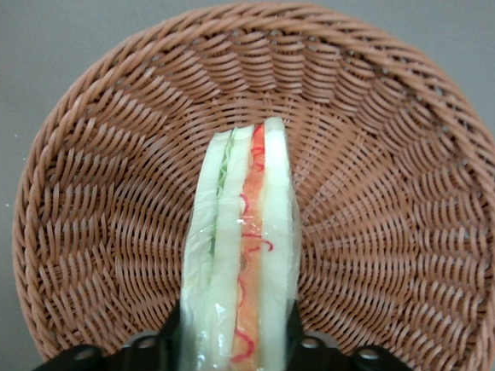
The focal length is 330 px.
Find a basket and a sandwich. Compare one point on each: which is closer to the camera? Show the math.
Basket: pixel (398, 171), depth: about 21.6 cm
Sandwich: pixel (240, 257), depth: about 14.3 cm
Comparison: 14.3 < 21.6
Closer: sandwich
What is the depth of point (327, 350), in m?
0.111
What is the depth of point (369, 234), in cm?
22.1
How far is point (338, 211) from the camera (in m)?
0.221
